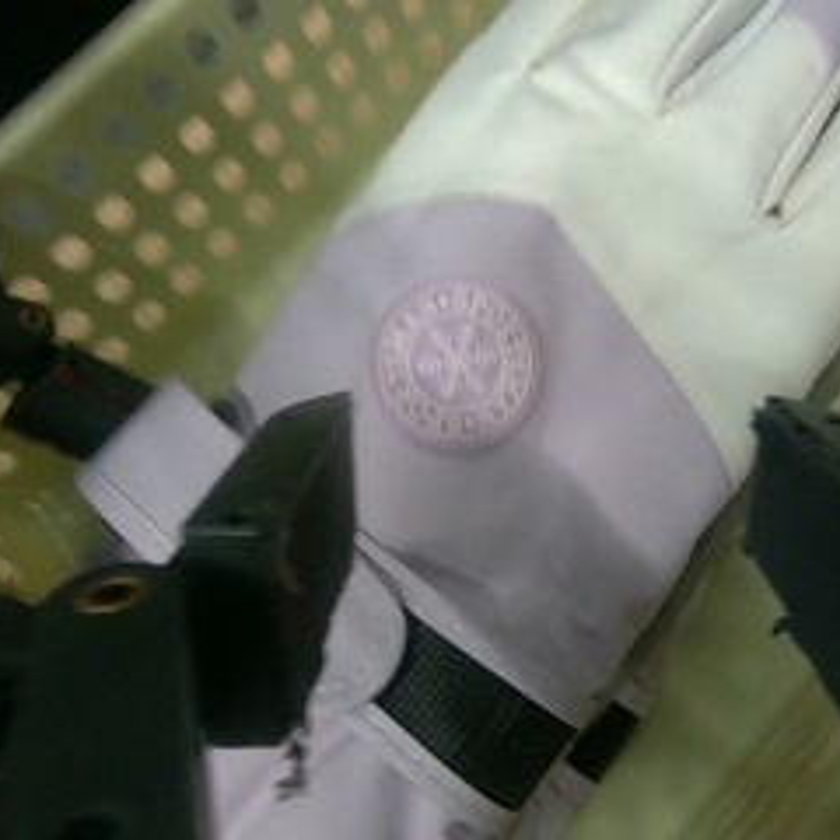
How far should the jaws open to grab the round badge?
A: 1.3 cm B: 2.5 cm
B
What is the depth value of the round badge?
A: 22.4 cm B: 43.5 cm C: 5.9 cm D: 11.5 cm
D
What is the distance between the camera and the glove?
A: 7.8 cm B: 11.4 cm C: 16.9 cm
B
